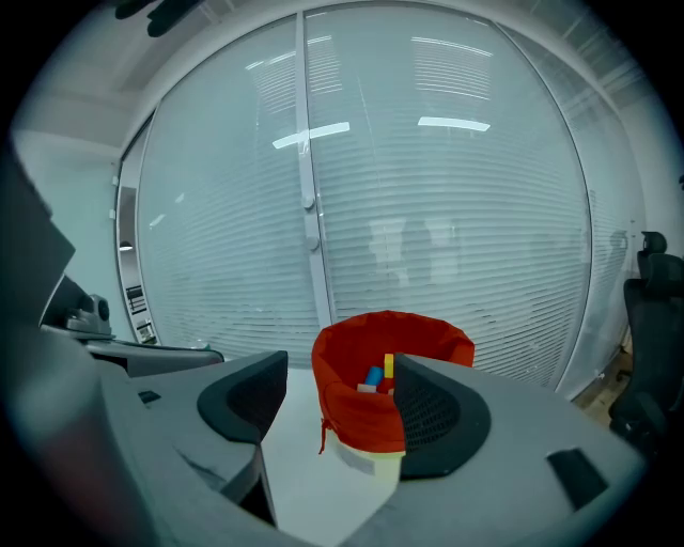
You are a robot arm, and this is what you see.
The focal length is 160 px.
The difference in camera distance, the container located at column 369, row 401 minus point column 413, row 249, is -255 millimeters.
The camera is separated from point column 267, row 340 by 451 millimeters.
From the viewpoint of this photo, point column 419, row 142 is 311 millimeters away.
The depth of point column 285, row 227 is 393 millimeters.
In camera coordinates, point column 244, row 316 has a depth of 453 millimeters.
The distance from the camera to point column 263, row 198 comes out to 391 millimeters.
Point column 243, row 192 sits 397 millimeters from the camera.
